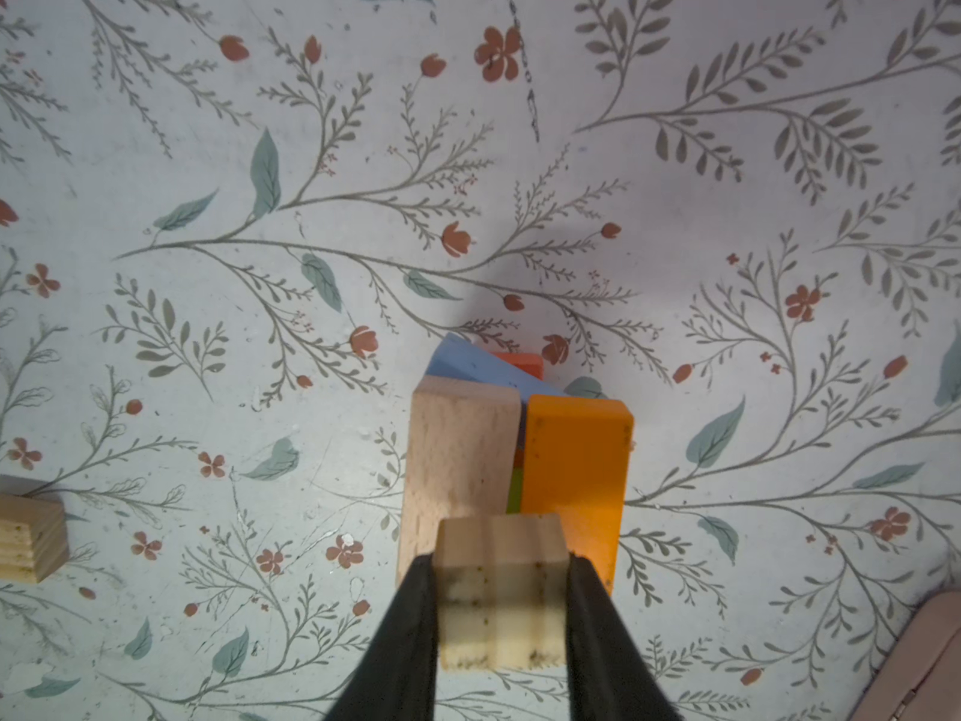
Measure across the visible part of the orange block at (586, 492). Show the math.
Physical size ≈ 2.8 cm
Edges: (522, 485), (623, 497)
Size in the image = √((623 − 522)² + (497 − 485)²) = 102 px
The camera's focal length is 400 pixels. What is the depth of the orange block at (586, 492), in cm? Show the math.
Distance from the camera = focal length × physical size / size in the image = 400 × 2.8 / 102 = 11.0 cm
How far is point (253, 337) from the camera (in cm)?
16.3
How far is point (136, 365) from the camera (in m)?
0.167
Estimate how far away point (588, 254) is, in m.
0.154
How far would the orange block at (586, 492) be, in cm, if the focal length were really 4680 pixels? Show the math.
Distance from the camera = focal length × physical size / size in the image = 4680 × 2.8 / 102 = 128.5 cm
